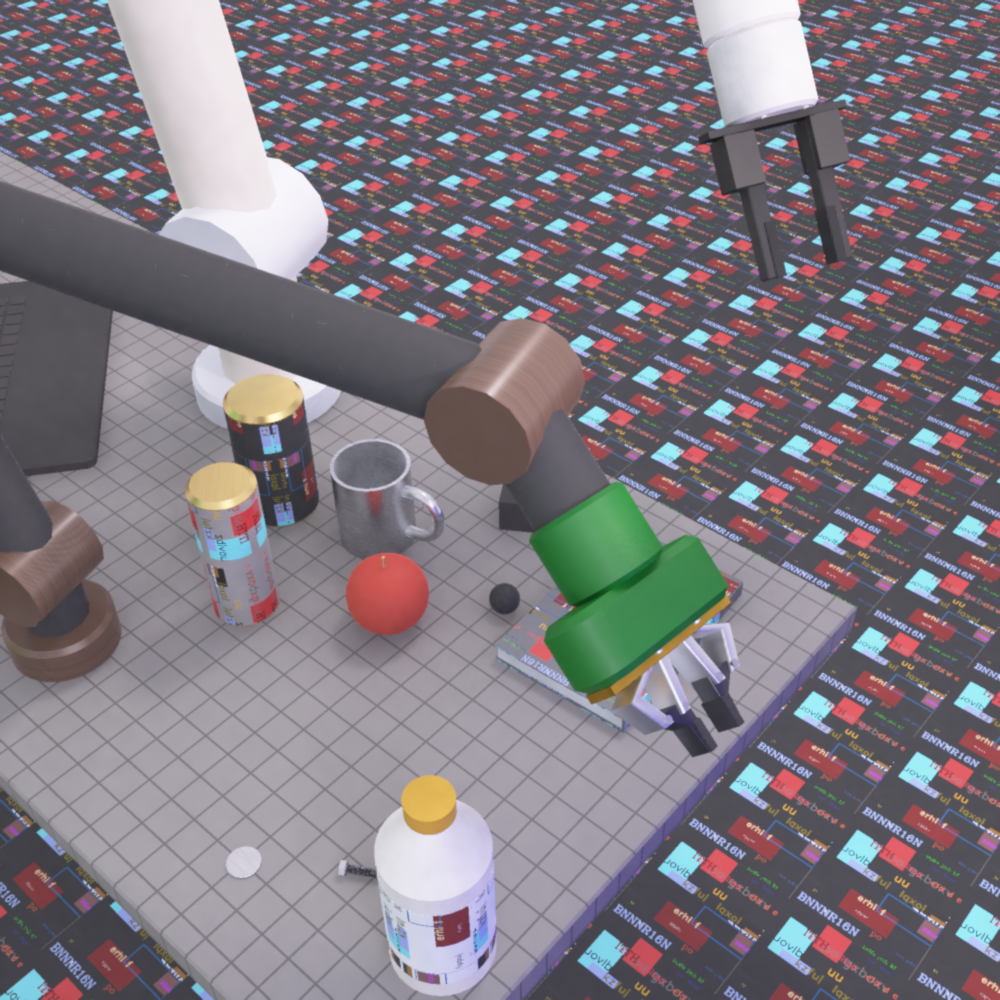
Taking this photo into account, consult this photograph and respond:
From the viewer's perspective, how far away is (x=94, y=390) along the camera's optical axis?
1.214 meters

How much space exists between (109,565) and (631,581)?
0.556 metres

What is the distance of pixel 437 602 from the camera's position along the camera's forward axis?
1012 mm

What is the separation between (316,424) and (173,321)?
19.20 inches

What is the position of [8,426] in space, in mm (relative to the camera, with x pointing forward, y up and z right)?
(1174, 69, -465)

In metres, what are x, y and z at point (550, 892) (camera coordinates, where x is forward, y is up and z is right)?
(0.816, -0.258, 0.033)

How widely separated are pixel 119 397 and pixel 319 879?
23.24 inches

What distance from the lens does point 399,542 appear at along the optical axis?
1045mm

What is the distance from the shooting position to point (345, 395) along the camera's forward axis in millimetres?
1220

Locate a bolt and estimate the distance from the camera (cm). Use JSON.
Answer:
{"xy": [355, 870], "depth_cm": 82.4}

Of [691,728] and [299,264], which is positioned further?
[299,264]

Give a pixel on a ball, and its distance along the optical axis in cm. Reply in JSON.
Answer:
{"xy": [504, 598], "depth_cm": 98.3}

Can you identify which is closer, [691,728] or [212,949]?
[691,728]

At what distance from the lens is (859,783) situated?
1613 mm

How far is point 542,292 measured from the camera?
249.1 cm

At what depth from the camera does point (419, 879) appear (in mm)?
690

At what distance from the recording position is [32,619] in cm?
90.7

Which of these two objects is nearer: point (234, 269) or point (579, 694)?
point (234, 269)

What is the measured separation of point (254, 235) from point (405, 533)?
0.930 ft
